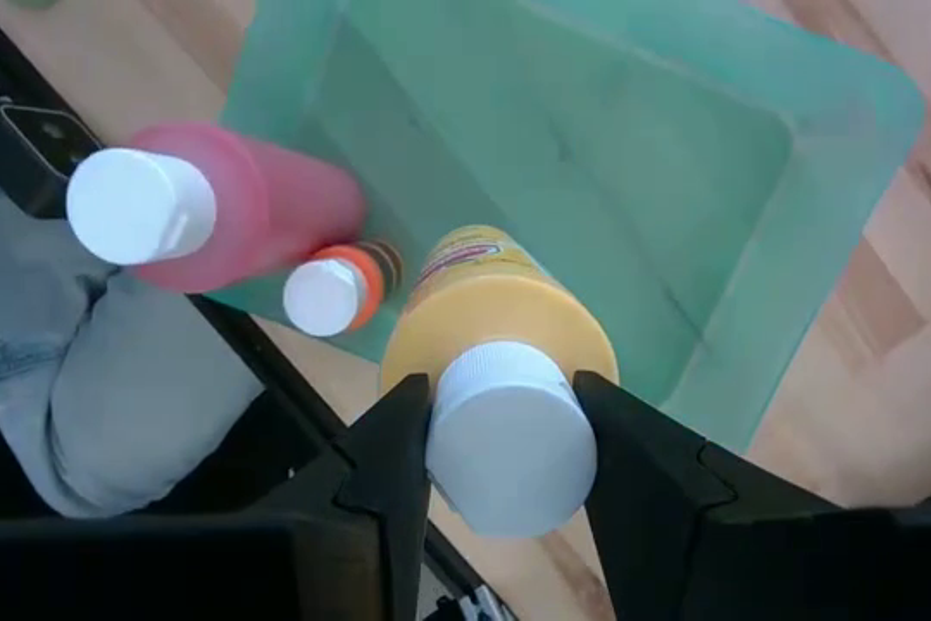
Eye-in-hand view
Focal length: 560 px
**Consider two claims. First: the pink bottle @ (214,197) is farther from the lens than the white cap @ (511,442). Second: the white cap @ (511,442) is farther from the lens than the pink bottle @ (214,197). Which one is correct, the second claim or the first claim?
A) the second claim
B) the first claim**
B

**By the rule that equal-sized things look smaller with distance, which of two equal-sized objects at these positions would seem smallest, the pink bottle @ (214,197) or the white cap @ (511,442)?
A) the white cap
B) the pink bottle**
B

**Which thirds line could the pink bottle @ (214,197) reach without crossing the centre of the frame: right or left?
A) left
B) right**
A

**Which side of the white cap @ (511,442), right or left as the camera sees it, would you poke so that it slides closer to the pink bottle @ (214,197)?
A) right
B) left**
A

